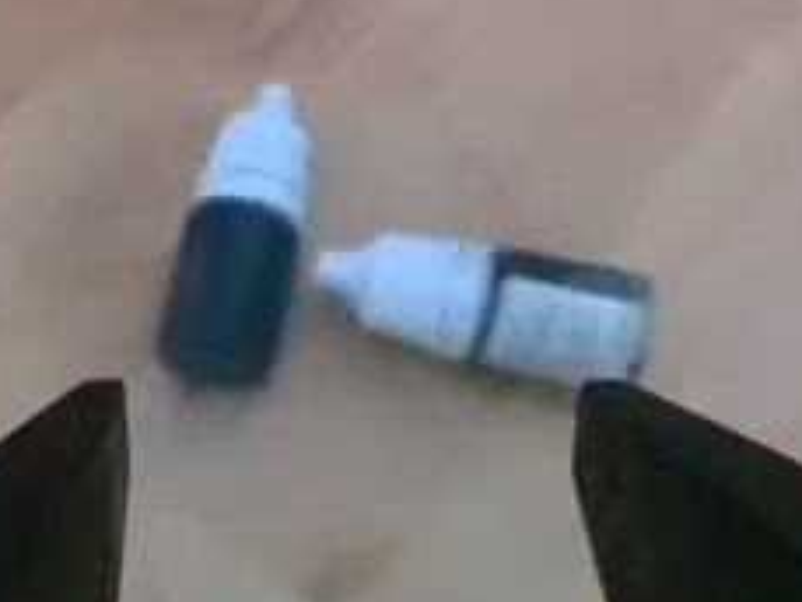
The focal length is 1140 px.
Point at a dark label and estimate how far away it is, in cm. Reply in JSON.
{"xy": [229, 295], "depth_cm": 16.6}
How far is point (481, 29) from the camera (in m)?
0.202
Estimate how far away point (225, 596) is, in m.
0.162
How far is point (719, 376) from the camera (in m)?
0.176
